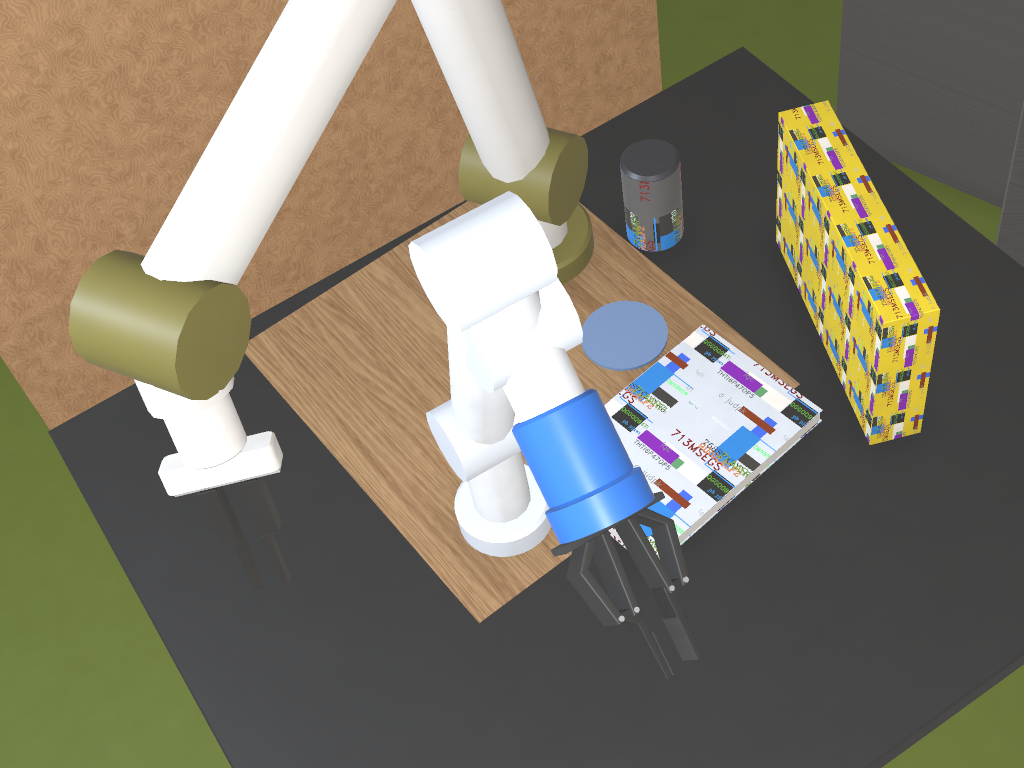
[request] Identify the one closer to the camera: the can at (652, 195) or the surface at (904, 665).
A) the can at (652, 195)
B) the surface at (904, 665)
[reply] B)
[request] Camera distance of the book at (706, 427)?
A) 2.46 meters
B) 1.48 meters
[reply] B)
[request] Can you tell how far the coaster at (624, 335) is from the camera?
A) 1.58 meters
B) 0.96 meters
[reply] A)
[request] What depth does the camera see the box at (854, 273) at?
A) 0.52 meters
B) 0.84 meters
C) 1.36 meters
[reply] C)
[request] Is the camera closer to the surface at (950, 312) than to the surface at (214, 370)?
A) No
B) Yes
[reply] A)
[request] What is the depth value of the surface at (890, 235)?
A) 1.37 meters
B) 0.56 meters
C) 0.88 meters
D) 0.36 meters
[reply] A)
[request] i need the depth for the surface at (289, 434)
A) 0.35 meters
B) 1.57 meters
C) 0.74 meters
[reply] B)
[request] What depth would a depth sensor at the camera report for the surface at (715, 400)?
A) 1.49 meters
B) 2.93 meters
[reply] A)
